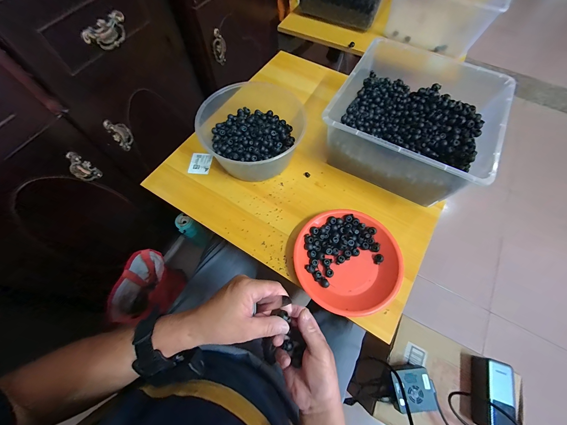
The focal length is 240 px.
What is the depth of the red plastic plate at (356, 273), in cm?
46.3
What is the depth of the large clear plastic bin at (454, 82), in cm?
51.5
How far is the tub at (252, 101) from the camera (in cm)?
56.7
